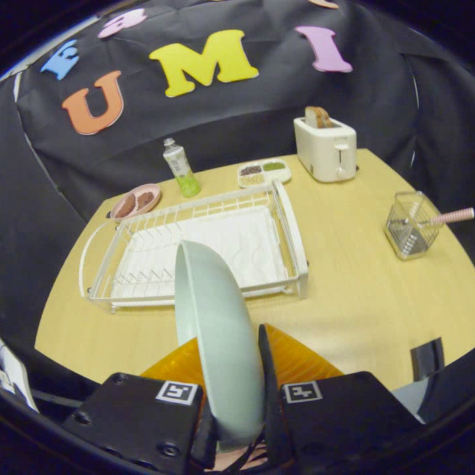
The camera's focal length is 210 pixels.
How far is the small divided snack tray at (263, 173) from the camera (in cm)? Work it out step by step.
Actual size: about 16.6 cm
Edge pixels: (237, 176), (290, 169)
Apparent size = sqrt((290 - 237)^2 + (176 - 169)^2) = 53 px
Depth = focal length * actual size / apparent size = 210 * 16.6 / 53 = 65.8 cm
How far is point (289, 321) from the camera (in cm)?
29.0
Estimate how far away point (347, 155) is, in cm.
43.5
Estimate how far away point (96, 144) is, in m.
0.634
